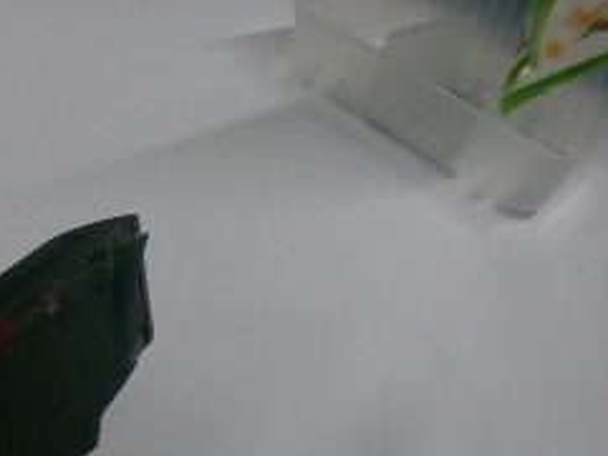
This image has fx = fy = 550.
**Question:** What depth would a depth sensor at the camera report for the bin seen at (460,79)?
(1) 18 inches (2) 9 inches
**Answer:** 1

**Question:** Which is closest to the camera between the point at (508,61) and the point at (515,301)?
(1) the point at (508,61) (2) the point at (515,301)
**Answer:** 2

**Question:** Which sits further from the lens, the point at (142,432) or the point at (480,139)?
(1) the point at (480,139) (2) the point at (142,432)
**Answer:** 1

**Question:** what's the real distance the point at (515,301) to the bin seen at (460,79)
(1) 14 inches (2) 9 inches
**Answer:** 2

